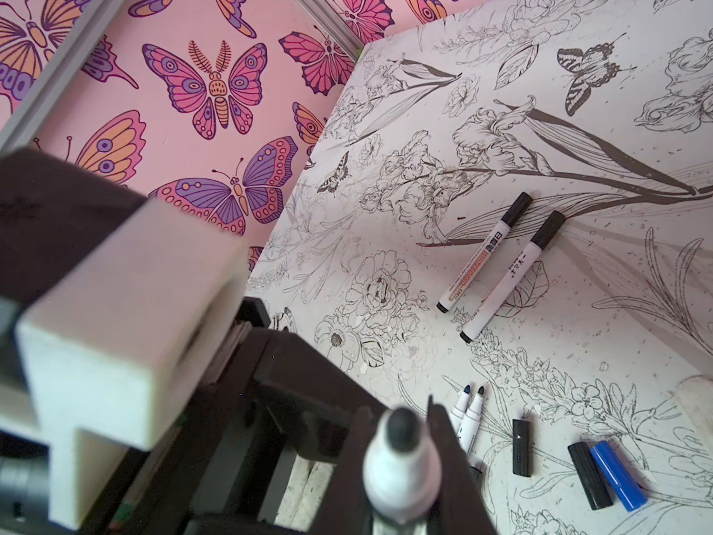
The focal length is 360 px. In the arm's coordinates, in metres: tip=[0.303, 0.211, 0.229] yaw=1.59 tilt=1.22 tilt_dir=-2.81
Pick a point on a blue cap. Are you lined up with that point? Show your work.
Blue cap: at (626, 488)
Going straight down, the gripper lands at: (400, 429)
Gap right in the image ~ 0.006 m
Gap up in the image ~ -0.005 m
Image right, in the arm's axes = (cos(yaw), sin(yaw)) = (cos(1.59), sin(1.59)) = (-0.019, 1.000)
Image up, in the arm's axes = (-sin(yaw), cos(yaw)) = (-1.000, -0.019)
Move = gap right * image right + gap up * image up = 0.006 * (-0.019, 1.000) + (-0.005) * (-1.000, -0.019) = (0.005, 0.006) m
New position = tip + move = (0.303, 0.211) + (0.005, 0.006) = (0.308, 0.217) m
Length of the move = sqrt(0.005**2 + 0.006**2) = 0.008 m
Lined up (within 0.02 m)? 0.008 < 0.02, so yes
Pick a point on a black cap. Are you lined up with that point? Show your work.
Black cap: at (556, 218)
Going straight down, the gripper lands at: (400, 429)
Gap right in the image ~ 0.014 m
Gap up in the image ~ 0.180 m
Image right, in the arm's axes = (cos(yaw), sin(yaw)) = (cos(1.59), sin(1.59)) = (-0.019, 1.000)
Image up, in the arm's axes = (-sin(yaw), cos(yaw)) = (-1.000, -0.019)
Move = gap right * image right + gap up * image up = 0.014 * (-0.019, 1.000) + 0.180 * (-1.000, -0.019) = (-0.180, 0.011) m
New position = tip + move = (0.303, 0.211) + (-0.180, 0.011) = (0.123, 0.222) m
Length of the move = sqrt((-0.180)**2 + 0.011**2) = 0.180 m
Lined up (within 0.02 m)? 0.180 >= 0.02, so no
